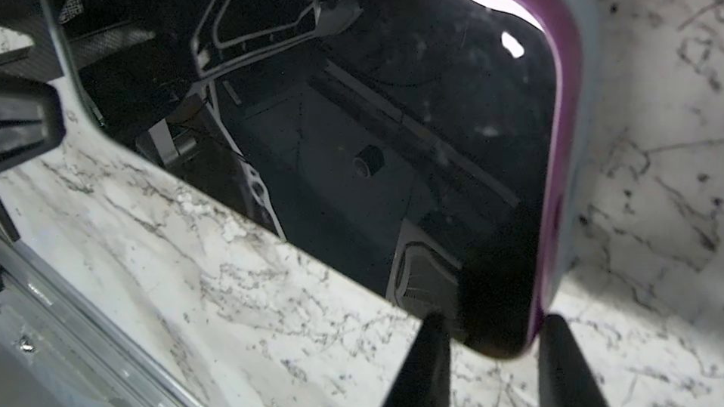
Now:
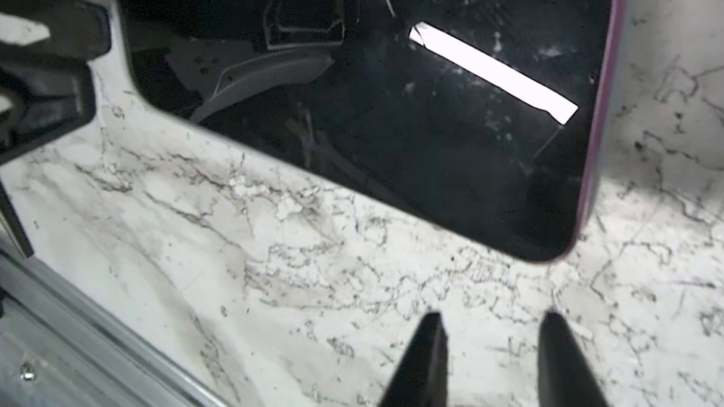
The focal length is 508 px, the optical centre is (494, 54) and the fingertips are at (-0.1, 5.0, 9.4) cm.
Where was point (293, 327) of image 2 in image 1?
[249, 343]
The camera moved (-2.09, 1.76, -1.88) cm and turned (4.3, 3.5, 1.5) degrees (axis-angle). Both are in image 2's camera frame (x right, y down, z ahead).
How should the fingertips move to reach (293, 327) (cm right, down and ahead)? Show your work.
Match in image 1: (249, 343)
Lens distortion: small
With the camera's turn undone = (249, 343) rotated by (-4.3, -3.5, -1.5) degrees = (205, 414)
Disparity in x = 205 − 293 = -88 px
Pixels from centre = 205 − 494 = -289 px
Depth = (focal length × move right − pixels from centre × move ahead) / disparity = (508 × (-2.09) − (-289) × (-1.88)) / (-88) = (-1061.72 − 543.32) / (-88) = -1605.04 / (-88) = 18.2 cm
Right of the camera ≈ -7.2 cm
Down from the camera ≈ 9.2 cm
From the fingertips = (right, down, depth) − fingertips = (-7.2, 9.2, 18.2) − (-0.1, 5.0, 9.4) = (-7.1, 4.2, 8.8) cm
If I closed now, would that point be between the fingertips? no
